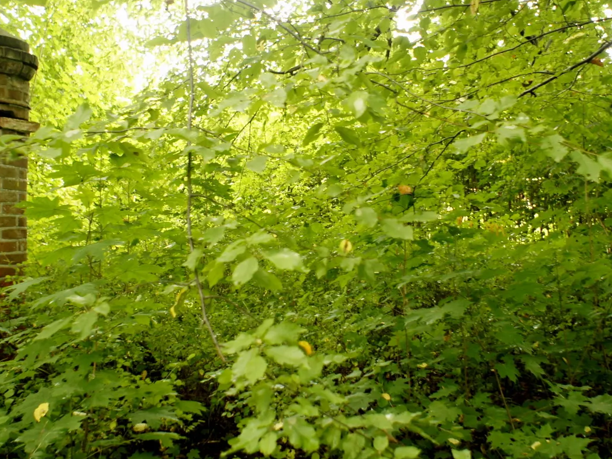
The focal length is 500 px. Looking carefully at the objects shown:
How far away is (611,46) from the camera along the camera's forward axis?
3045 millimetres

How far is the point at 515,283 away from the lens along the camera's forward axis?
10.1 ft

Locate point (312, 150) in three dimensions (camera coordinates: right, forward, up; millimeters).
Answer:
(65, 4598, 714)

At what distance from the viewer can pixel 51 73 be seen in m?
8.37

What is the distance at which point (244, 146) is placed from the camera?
408 cm

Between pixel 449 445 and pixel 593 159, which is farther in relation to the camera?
pixel 449 445

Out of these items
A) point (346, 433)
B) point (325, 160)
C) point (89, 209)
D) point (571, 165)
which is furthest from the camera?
point (571, 165)

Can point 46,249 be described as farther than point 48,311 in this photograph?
Yes

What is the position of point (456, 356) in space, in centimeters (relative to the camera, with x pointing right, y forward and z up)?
(88, 293, -75)

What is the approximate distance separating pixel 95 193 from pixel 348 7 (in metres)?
1.93

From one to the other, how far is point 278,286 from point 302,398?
304 millimetres

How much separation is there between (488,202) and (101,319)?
124 inches

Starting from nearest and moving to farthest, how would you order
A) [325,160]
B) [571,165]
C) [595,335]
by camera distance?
[325,160], [595,335], [571,165]

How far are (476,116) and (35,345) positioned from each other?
1875 mm

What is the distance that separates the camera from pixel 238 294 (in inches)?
157

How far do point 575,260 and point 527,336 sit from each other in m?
0.66

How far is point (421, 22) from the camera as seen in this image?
10.1ft

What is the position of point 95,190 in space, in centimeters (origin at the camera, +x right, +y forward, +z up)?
(-98, 239, 18)

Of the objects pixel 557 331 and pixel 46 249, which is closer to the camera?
pixel 557 331

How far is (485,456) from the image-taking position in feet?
9.47

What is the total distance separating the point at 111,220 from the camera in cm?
229

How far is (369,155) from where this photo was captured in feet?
13.8

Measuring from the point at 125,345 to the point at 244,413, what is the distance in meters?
0.84
